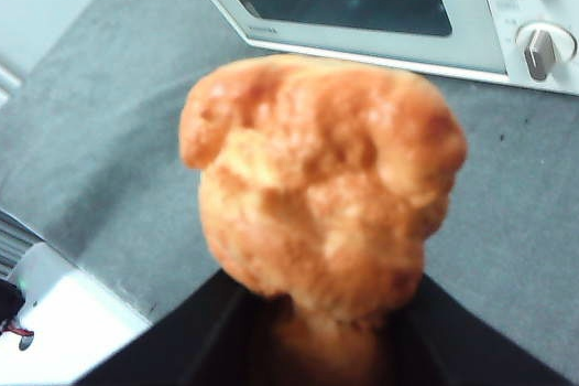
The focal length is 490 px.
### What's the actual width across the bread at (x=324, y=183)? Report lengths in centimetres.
4.7 centimetres.

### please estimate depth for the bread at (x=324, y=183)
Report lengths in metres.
0.080 metres.

